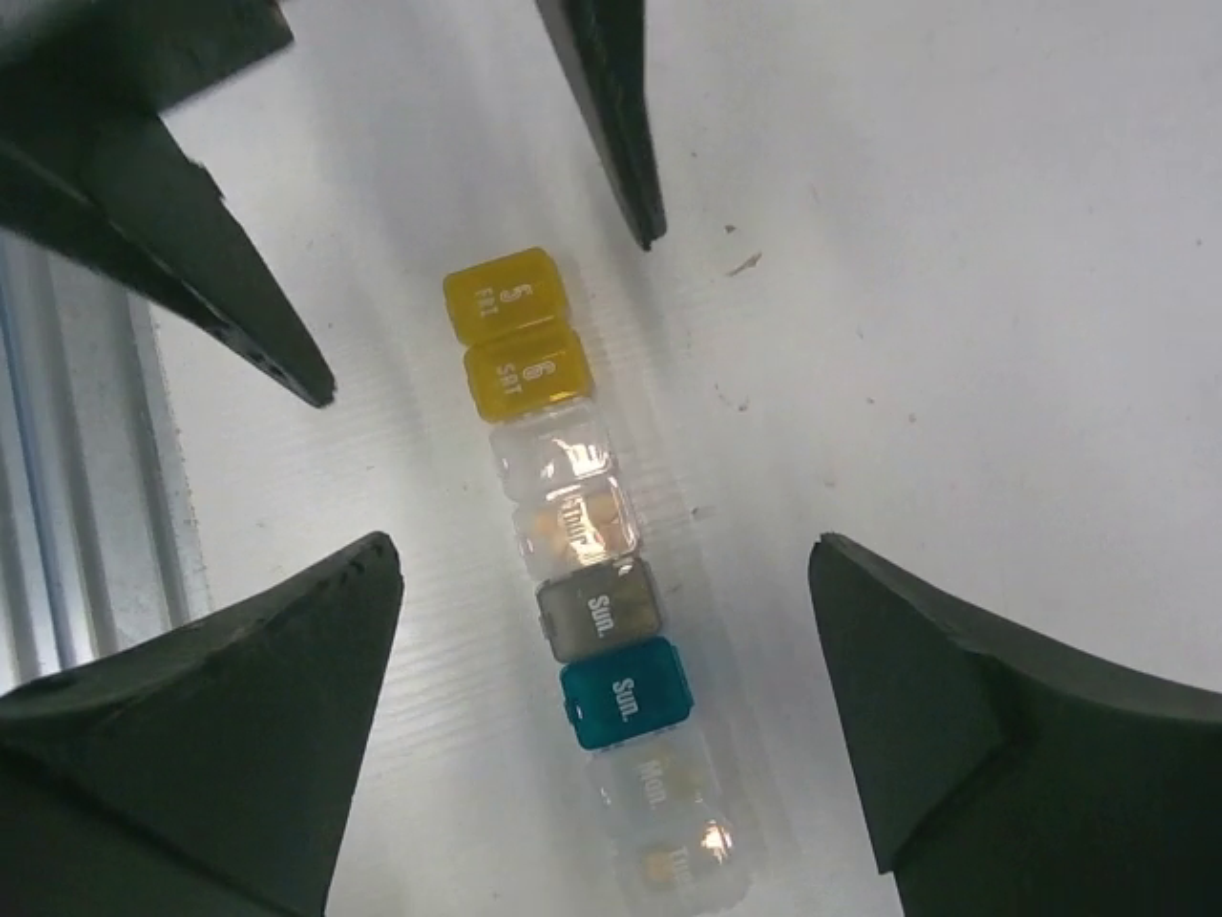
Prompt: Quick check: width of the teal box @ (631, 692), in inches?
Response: 1.1 in

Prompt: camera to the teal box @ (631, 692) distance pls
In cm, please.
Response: 24.2 cm

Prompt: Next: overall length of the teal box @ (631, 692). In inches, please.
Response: 1.6 in

